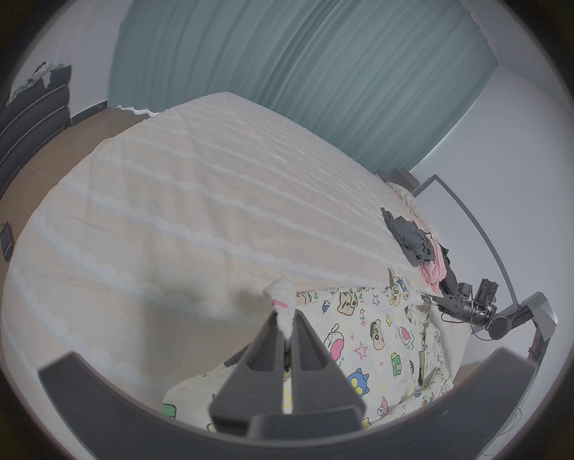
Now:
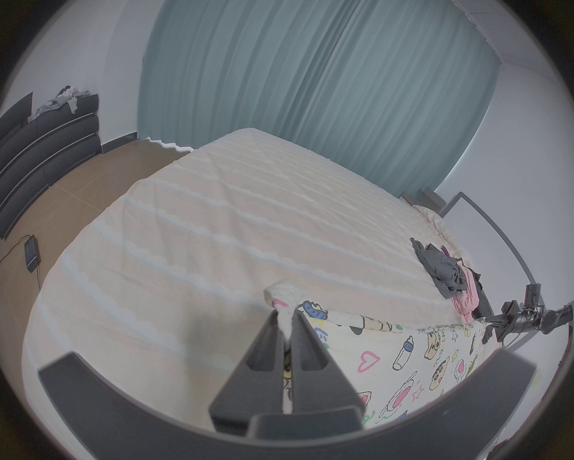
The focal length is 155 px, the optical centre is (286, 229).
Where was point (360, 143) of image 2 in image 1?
[340, 116]
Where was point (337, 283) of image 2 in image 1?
[303, 233]
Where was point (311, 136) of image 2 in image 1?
[290, 105]
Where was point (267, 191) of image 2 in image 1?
[237, 148]
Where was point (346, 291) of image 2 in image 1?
[312, 241]
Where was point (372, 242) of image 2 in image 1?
[341, 204]
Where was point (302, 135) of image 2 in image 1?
[280, 103]
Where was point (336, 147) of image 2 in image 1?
[314, 118]
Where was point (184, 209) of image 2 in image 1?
[150, 160]
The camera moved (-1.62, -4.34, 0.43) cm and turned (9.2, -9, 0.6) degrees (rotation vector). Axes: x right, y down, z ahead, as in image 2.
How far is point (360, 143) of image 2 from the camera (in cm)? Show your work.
Same point in image 1: (340, 116)
Lens distortion: too large to triangulate
Estimated depth ≈ 116.3 cm
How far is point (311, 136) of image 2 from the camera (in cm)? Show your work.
Same point in image 1: (290, 105)
Lens distortion: too large to triangulate
Estimated depth ≈ 116.5 cm
